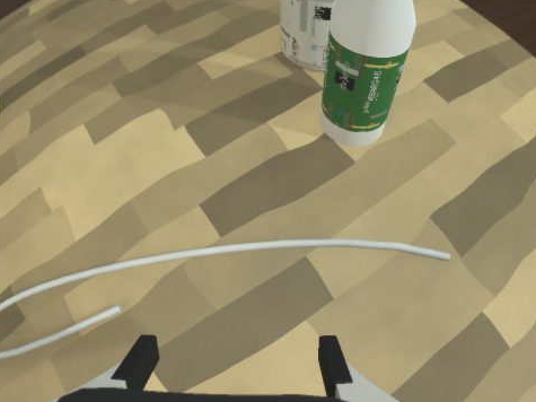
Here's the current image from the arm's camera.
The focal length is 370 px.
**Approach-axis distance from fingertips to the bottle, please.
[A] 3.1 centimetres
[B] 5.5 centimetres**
[B]

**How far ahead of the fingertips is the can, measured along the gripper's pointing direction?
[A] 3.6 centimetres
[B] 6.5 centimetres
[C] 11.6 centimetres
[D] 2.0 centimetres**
[C]

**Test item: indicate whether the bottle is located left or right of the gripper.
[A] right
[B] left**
[A]

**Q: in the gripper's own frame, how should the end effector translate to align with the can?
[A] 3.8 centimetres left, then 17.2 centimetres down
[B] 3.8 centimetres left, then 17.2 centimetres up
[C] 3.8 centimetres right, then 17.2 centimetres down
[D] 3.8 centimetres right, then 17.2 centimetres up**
[D]

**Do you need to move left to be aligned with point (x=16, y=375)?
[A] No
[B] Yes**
[B]

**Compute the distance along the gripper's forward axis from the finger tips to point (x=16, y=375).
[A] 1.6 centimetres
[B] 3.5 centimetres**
[B]

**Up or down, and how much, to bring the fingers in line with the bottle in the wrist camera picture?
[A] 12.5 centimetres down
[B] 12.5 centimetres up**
[B]

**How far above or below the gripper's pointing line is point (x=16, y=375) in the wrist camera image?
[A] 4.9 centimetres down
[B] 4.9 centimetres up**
[A]

